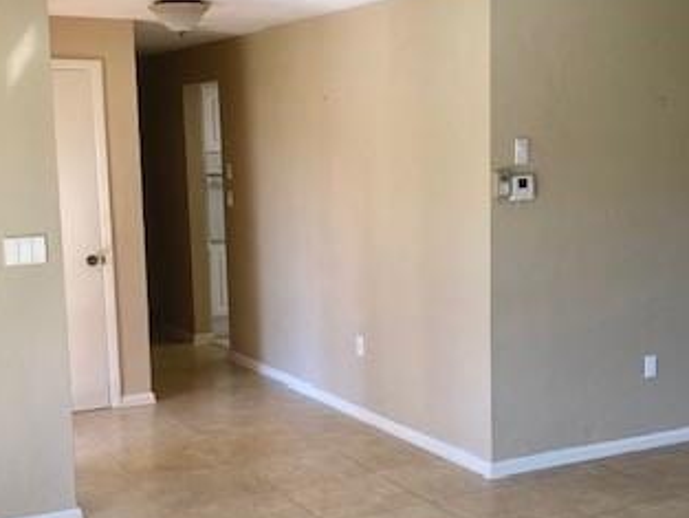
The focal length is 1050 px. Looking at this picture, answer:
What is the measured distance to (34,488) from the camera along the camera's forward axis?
14.5ft

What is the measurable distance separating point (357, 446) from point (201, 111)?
3.62 m

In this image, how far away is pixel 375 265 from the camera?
18.9 feet

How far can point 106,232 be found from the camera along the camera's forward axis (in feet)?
21.1

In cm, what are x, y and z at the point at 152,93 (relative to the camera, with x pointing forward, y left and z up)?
(879, 156, 135)

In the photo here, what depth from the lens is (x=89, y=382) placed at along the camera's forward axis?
21.3 ft

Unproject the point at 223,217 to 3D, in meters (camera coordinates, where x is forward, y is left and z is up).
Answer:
(8.16, 0.92, 0.32)

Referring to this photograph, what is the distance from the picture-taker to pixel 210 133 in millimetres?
8321

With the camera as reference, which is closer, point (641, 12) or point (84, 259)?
point (641, 12)

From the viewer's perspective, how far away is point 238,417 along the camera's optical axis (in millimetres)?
6202

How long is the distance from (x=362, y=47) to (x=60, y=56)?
1759 millimetres

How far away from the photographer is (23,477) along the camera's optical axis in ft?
14.4

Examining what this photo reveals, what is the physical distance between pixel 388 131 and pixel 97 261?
6.71 ft

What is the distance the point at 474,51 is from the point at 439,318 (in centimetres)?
131

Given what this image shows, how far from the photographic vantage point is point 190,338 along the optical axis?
853cm

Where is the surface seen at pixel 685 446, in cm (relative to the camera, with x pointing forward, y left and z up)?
(530, -177, -97)

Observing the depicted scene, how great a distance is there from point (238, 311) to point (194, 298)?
87 cm

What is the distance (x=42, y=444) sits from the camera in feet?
14.5

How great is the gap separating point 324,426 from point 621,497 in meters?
1.91

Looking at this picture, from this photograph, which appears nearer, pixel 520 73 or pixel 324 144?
pixel 520 73

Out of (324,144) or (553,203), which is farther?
(324,144)
